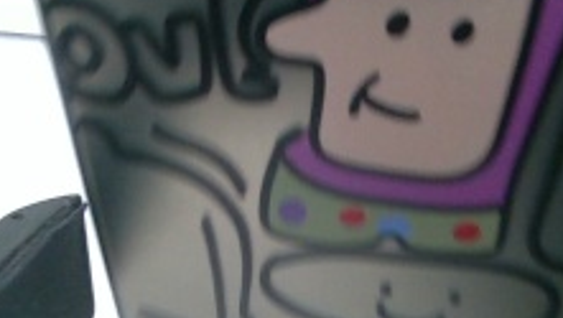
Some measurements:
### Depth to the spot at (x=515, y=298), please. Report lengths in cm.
8.3

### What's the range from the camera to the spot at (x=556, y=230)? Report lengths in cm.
7.4

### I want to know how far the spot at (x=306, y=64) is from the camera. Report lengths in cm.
6.6

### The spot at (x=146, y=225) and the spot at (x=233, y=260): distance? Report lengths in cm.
1.5

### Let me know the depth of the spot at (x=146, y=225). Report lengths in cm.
8.5

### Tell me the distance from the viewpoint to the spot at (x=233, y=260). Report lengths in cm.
8.7

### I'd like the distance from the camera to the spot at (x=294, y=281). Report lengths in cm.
8.7

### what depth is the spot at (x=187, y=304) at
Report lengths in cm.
9.5

